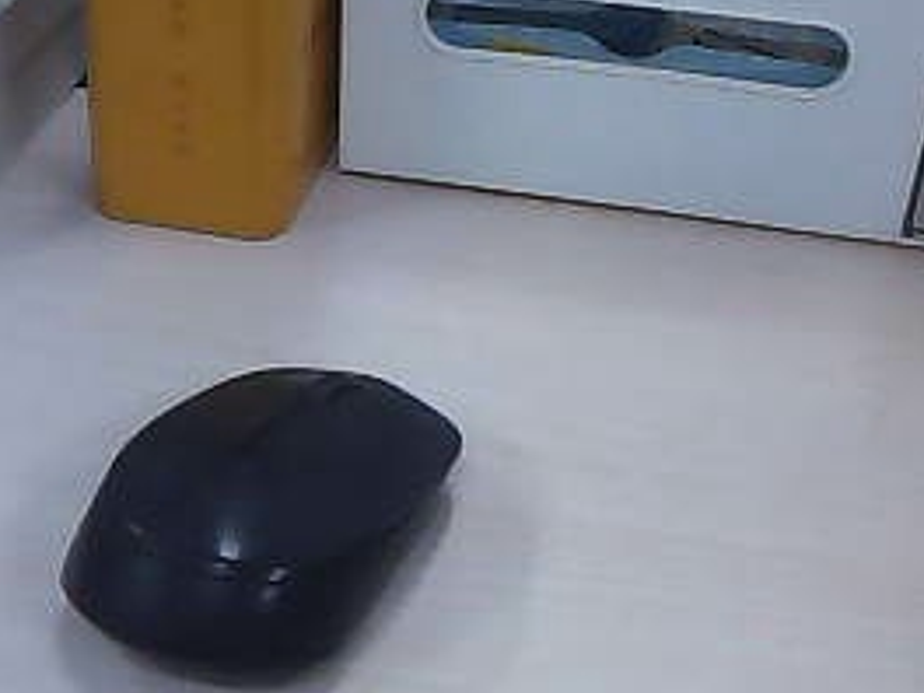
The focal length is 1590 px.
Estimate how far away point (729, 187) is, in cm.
47.0
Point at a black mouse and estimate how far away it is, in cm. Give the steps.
Location: (253, 519)
Edges: (132, 442), (382, 583)
Span in the image = √((382 − 132)² + (583 − 442)²) = 287 px
Real span ≈ 6.0 cm
Depth = focal length × real span ÷ span in the image = 1590 × 6.0 ÷ 287 = 33.2 cm
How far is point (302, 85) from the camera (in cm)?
45.0
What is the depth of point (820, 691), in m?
0.315
